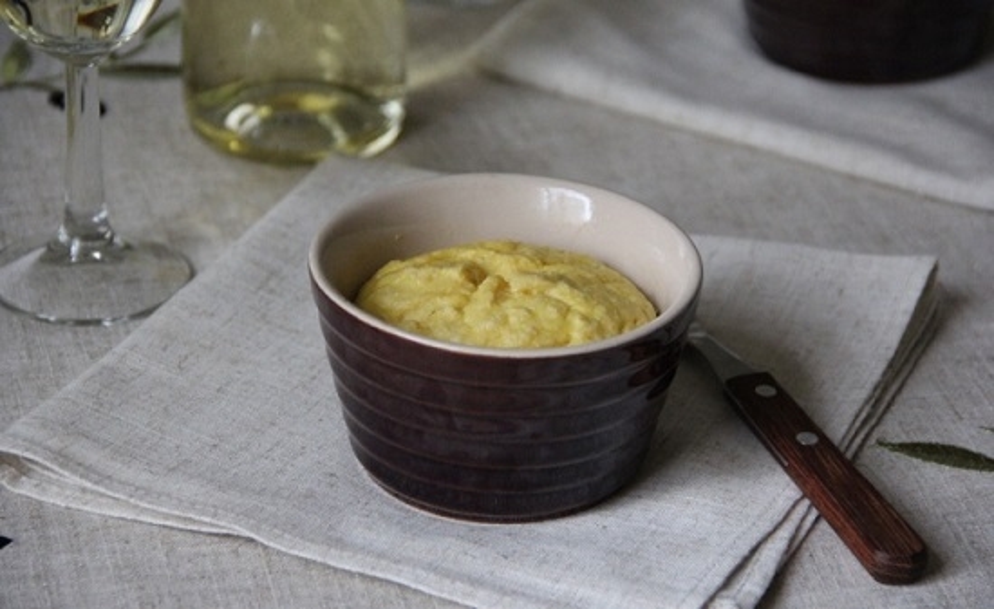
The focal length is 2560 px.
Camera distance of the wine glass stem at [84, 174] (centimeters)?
~74.6 centimeters
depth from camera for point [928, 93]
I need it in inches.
~35.4 inches
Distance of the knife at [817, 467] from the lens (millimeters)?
~655 millimeters
